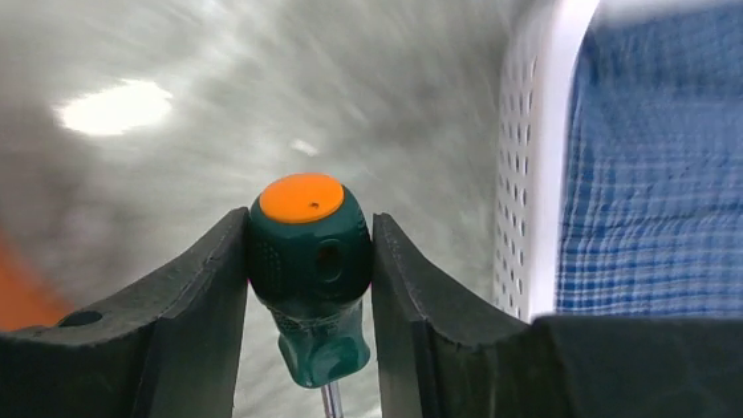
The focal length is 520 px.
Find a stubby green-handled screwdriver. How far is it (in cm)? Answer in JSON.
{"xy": [308, 275], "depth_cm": 12.6}
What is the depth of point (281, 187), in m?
0.138
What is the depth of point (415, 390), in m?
0.063
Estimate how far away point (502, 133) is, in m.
0.234
